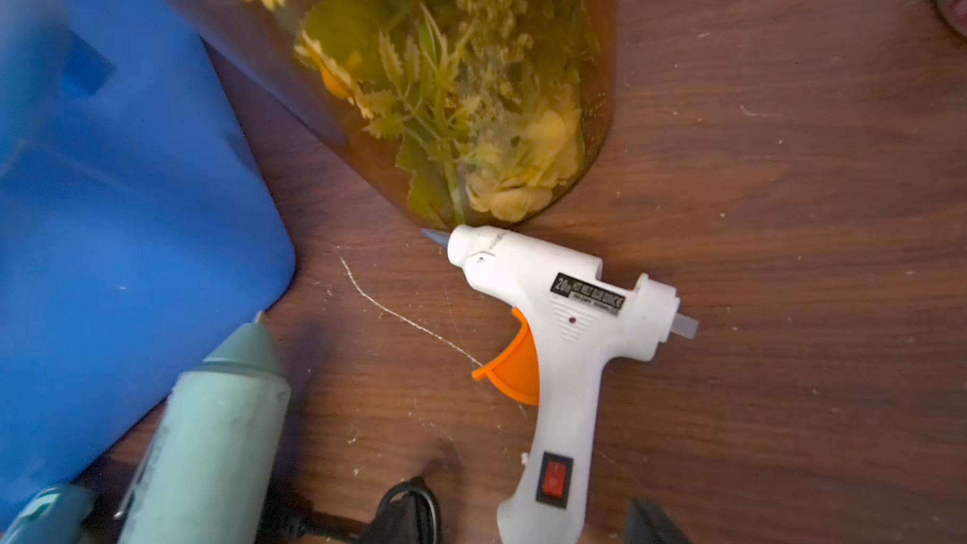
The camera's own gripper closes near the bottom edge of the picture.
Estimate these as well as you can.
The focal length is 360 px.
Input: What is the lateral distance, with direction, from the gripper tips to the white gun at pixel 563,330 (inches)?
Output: right 0.7in
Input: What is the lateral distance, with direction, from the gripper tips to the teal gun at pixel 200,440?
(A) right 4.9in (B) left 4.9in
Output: (B)
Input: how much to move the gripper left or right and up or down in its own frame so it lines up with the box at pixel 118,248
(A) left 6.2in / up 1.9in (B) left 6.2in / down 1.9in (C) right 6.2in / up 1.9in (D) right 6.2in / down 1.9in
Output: (A)
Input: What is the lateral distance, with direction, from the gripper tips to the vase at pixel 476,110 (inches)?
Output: left 0.6in
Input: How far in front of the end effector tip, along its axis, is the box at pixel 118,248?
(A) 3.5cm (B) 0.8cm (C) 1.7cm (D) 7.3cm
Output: (D)
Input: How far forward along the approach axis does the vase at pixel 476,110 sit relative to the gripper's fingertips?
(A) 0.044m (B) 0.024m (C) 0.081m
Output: (C)
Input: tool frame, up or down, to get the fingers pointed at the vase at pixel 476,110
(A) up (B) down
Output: (A)
